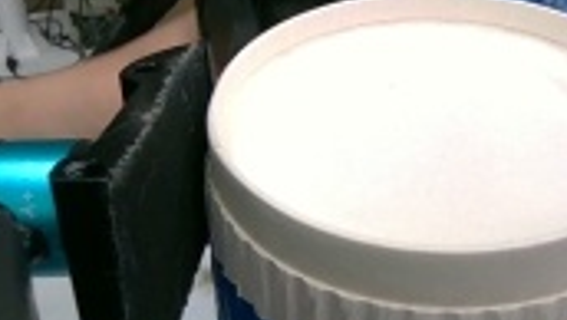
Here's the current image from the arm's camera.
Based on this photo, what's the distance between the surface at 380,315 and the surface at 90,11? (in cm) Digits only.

237.0

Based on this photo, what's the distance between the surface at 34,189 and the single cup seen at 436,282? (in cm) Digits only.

4.6

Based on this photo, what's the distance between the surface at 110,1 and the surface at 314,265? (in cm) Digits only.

240.1

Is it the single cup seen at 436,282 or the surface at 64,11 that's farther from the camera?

surface at 64,11

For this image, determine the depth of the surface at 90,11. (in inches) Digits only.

91.1

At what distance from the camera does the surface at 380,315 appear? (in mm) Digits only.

74

